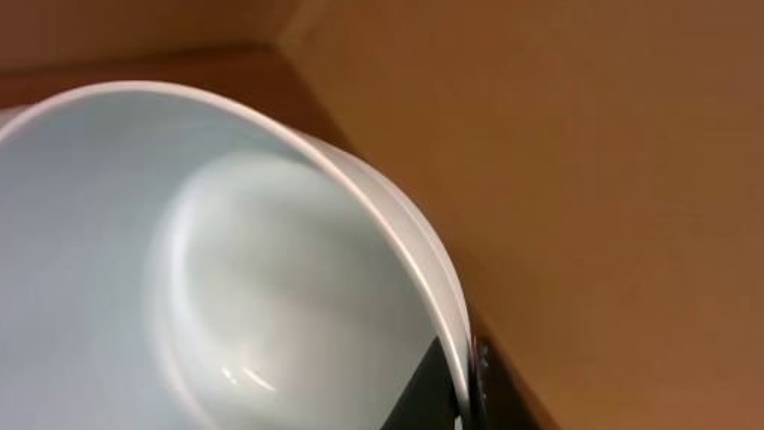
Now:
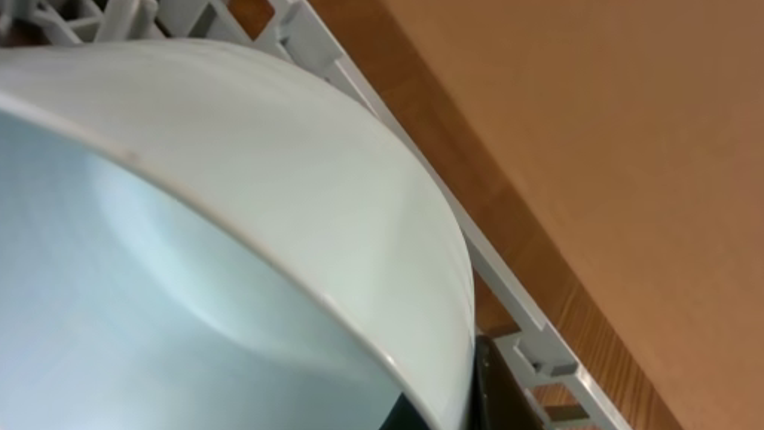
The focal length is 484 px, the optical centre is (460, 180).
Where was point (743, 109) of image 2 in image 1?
[646, 275]
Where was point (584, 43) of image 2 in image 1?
[524, 220]
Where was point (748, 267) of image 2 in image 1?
[674, 401]
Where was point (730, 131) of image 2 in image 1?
[640, 291]
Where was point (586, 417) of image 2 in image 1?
out of view
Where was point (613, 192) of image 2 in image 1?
[559, 334]
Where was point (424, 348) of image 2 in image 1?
moved
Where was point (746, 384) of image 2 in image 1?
out of view
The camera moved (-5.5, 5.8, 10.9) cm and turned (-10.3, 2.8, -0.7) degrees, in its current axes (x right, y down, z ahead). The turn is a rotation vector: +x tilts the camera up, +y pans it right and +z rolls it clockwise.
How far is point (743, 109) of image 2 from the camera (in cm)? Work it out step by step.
Same point in image 1: (646, 275)
Lens distortion: small
Corrected for the turn = (646, 275) rotated by (10.3, -2.8, 0.7) degrees = (615, 188)
Shift in x = 615 - 743 = -128 px
Pixels from centre = 615 - 460 = 155 px
Depth = (focal length × move right - pixels from centre × move ahead) / shift = (484 × (-5.5) - 155 × 10.9) / (-128) = (-2662 - 1689.5) / (-128) = -4351.5 / (-128) = 34.0 cm
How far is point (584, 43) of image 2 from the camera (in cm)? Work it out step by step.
Same point in image 1: (524, 220)
Lens distortion: small
Corrected for the turn = (524, 220) rotated by (10.3, -2.8, 0.7) degrees = (500, 133)
Shift in y = 133 - 43 = 90 px
Pixels from centre = 133 - 180 = -47 px
Depth = (focal length × move down - pixels from centre × move ahead) / shift = (484 × 5.8 - (-47) × 10.9) / 90 = (2807.2 - (-512.3)) / 90 = 3319.5 / 90 = 36.9 cm
